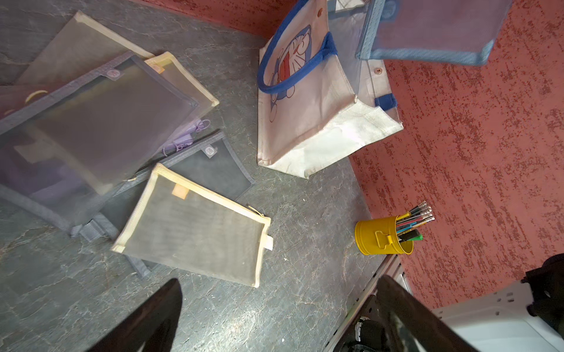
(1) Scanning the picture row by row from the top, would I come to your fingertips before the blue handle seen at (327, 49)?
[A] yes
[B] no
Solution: [B]
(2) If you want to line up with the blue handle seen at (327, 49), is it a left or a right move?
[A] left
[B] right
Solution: [B]
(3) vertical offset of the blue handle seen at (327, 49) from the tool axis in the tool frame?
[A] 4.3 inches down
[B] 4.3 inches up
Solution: [B]
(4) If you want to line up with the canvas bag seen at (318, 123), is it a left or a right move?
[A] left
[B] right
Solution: [B]
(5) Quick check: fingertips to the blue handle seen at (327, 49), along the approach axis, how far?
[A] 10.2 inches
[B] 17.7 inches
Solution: [A]
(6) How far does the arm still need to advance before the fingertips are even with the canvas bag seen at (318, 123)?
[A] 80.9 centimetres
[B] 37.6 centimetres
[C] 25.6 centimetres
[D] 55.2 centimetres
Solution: [C]
